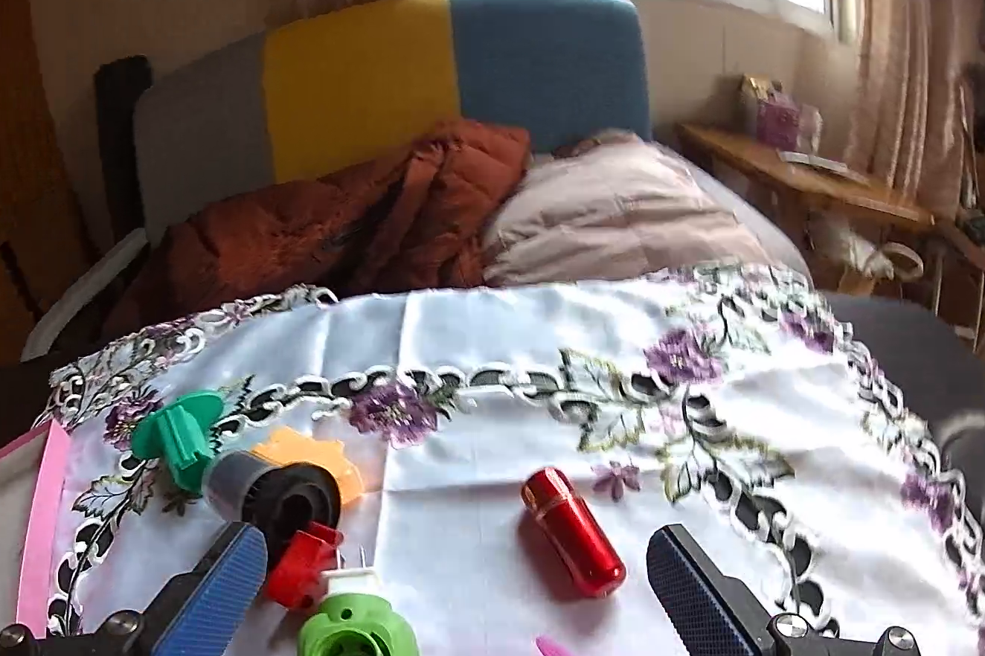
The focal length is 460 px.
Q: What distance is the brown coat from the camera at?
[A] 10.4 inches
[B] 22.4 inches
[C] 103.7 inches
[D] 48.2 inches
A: [B]
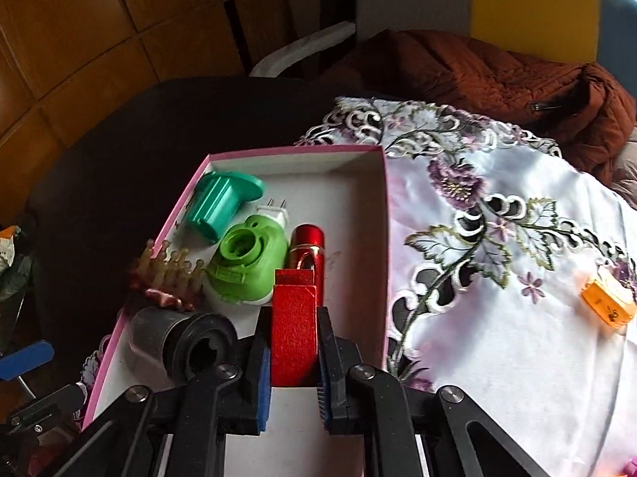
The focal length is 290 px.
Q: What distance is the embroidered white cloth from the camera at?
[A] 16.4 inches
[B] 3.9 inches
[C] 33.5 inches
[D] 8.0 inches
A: [D]
